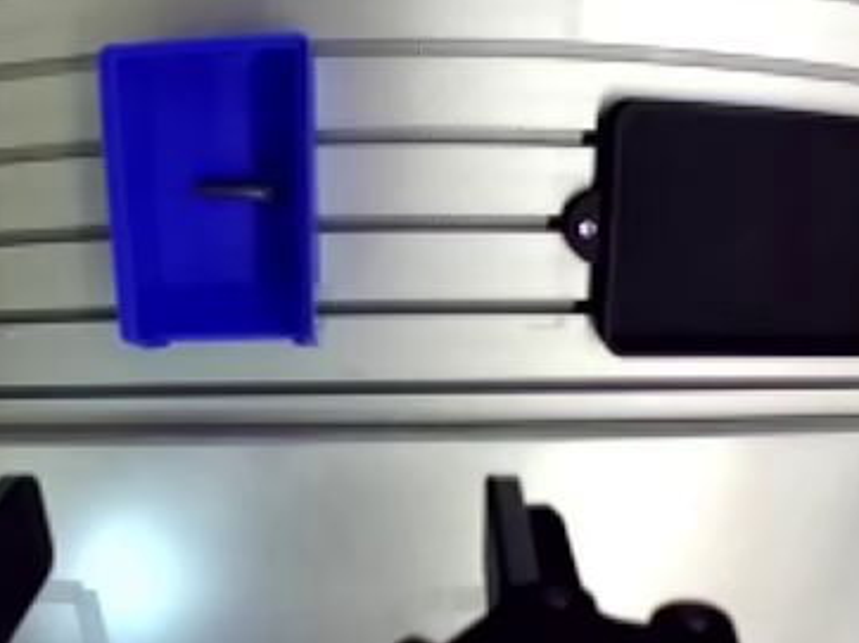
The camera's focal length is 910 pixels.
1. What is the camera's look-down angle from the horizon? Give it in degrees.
73
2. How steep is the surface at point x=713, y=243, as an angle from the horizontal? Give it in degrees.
2
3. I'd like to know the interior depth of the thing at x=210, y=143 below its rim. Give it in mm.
70
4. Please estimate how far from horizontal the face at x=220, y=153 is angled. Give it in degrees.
2
